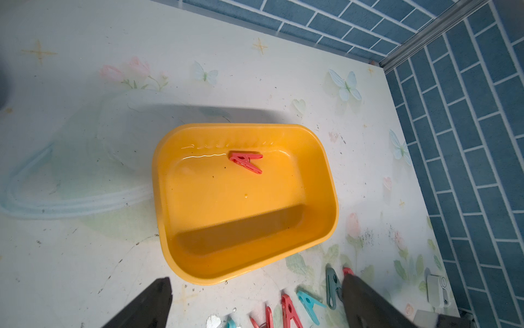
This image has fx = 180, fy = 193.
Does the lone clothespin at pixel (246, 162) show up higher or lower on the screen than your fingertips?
In the frame, the lone clothespin at pixel (246, 162) appears higher than the fingertips.
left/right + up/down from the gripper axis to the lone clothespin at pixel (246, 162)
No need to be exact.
Move the gripper 1 inch left and 1 inch down.
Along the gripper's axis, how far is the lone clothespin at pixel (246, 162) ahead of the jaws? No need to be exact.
8 inches in the pointing direction.
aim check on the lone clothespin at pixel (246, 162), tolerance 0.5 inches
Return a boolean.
false
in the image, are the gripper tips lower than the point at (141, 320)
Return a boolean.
False.
